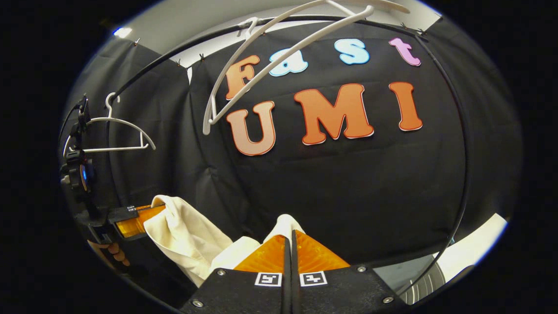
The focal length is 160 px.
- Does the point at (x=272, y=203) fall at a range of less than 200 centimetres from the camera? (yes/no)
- yes
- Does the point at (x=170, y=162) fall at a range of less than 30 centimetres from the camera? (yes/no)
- no
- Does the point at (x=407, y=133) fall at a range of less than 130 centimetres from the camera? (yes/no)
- yes
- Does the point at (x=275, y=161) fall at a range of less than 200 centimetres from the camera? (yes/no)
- yes
